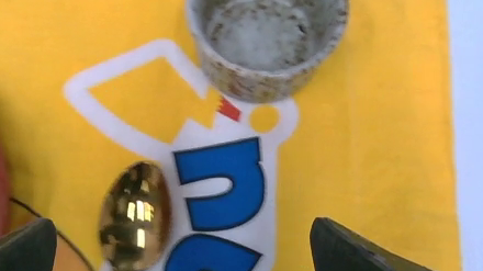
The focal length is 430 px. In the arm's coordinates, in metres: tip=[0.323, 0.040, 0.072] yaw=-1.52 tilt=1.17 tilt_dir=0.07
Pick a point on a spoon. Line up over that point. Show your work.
Spoon: pixel (135, 212)
Going straight down, the gripper lands at: (189, 251)
Error right in the picture ≈ -0.022 m
Error up in the picture ≈ 0.014 m
Picture right, in the arm's axes = (cos(yaw), sin(yaw)) = (cos(-1.52), sin(-1.52)) = (0.051, -0.999)
Picture up, in the arm's axes = (-sin(yaw), cos(yaw)) = (0.999, 0.051)
Move = error right · picture right + error up · picture up = -0.022 · (0.051, -0.999) + 0.014 · (0.999, 0.051) = (0.013, 0.023) m
Target = tip + move = (0.323, 0.040) + (0.013, 0.023) = (0.336, 0.063) m
Distance to move = √(0.013² + 0.023²) = 0.026 m
Lined up to begin with (within 0.02 m)? 0.026 ≥ 0.02, so no
